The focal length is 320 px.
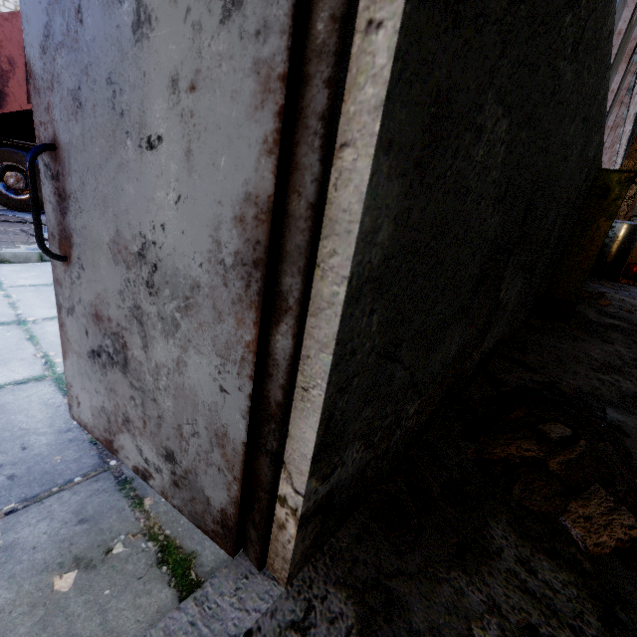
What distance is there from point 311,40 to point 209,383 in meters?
0.91

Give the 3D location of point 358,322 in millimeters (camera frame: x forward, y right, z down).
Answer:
(834, 106, 12)

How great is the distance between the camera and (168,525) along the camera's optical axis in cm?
133

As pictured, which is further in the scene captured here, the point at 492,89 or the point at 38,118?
the point at 38,118

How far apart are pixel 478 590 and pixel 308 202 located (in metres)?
1.51

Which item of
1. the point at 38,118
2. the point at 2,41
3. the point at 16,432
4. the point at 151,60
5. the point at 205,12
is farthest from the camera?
the point at 2,41

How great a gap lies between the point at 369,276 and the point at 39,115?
1.38 meters

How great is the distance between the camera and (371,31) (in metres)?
0.60

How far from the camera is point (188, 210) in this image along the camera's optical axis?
2.91 feet

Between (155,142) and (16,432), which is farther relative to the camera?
(16,432)

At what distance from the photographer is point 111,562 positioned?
1.17 m

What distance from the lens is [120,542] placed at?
124 cm

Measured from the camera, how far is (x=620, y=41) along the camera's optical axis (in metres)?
2.66

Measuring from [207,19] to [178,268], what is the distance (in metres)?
0.60

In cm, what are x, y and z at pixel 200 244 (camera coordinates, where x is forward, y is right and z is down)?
(89, -33, -21)

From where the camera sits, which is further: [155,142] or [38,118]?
[38,118]

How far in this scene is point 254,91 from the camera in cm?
70

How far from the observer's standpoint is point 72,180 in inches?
45.6

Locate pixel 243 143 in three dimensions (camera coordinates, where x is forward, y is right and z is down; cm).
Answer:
(75, -18, -41)

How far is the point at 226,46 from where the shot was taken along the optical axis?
0.71 metres

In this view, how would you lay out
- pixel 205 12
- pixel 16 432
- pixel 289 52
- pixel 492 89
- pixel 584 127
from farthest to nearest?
pixel 584 127
pixel 16 432
pixel 492 89
pixel 205 12
pixel 289 52

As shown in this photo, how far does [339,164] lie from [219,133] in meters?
0.32

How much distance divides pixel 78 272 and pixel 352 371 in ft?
3.87
